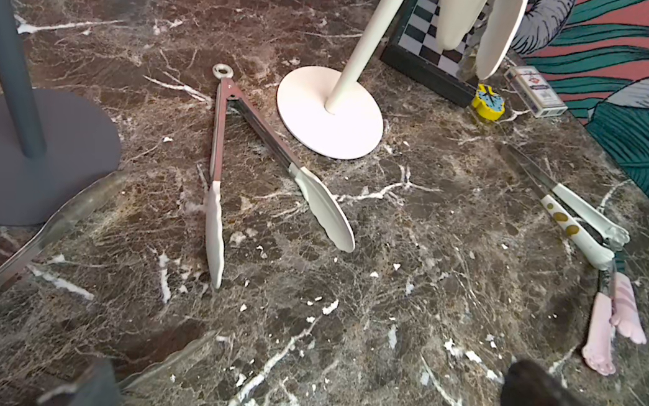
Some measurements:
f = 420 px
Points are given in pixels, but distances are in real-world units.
| d(the spot at pixel <379, 140>, the spot at pixel <281, 132>) | 0.124 m |
| real distance the spot at pixel <548, 102> to the spot at pixel <141, 293> | 0.633 m |
| range to the spot at pixel <548, 102> | 0.663 m |
| direct distance the spot at pixel <449, 263>–the spot at pixel <474, 245> | 0.045 m |
| less depth (the spot at pixel <281, 132> vs the spot at pixel <141, 293>) | The spot at pixel <141, 293> |
| range to the spot at pixel <449, 263> | 0.463 m |
| camera-to-spot at pixel <474, 245> distance | 0.487 m |
